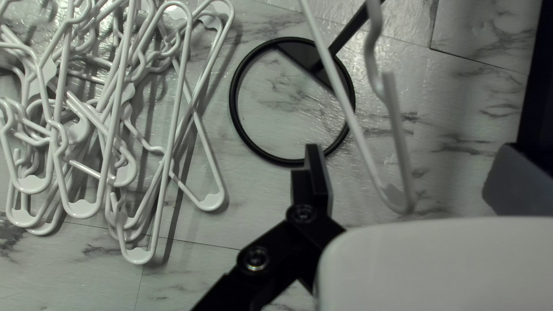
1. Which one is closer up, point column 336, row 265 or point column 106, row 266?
Point column 336, row 265
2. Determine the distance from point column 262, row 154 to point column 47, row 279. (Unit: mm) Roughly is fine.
About 287mm
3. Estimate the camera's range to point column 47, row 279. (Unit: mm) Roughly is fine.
About 352mm
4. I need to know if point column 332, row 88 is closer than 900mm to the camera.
Yep
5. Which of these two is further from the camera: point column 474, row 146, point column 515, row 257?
Point column 474, row 146
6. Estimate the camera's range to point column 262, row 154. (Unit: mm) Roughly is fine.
About 384mm
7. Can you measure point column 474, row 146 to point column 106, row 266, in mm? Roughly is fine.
About 506mm
